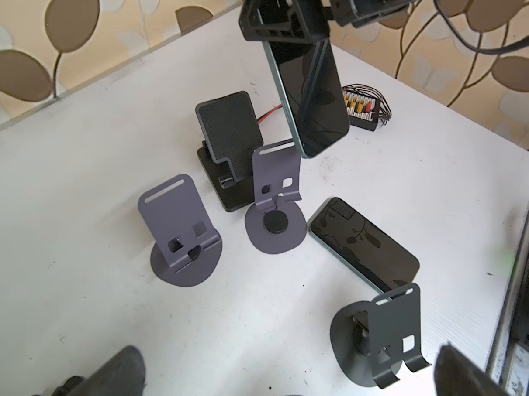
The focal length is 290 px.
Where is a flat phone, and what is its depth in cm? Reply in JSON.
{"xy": [365, 243], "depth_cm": 39.7}
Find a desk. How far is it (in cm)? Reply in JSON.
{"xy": [8, 253], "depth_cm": 34.3}
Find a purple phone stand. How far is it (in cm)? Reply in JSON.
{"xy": [277, 189], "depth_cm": 35.7}
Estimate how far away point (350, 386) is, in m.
0.312
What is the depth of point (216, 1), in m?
0.672
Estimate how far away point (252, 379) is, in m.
0.306
